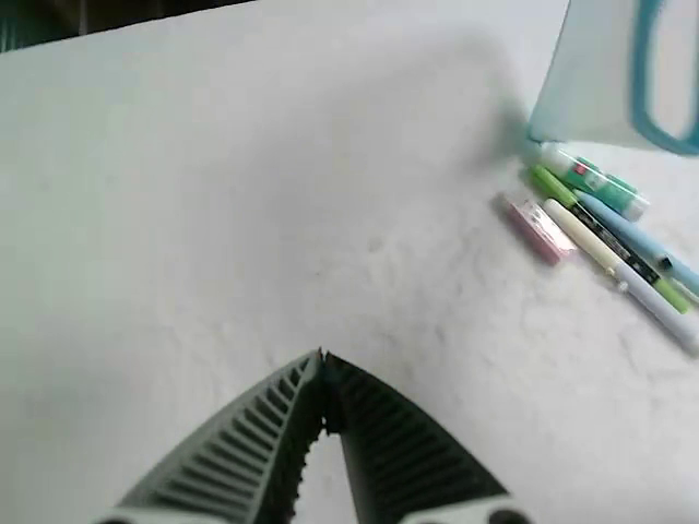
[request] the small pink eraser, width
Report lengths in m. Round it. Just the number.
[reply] 0.02
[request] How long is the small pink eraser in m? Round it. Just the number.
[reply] 0.06
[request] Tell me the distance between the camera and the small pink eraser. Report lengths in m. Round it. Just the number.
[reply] 0.34
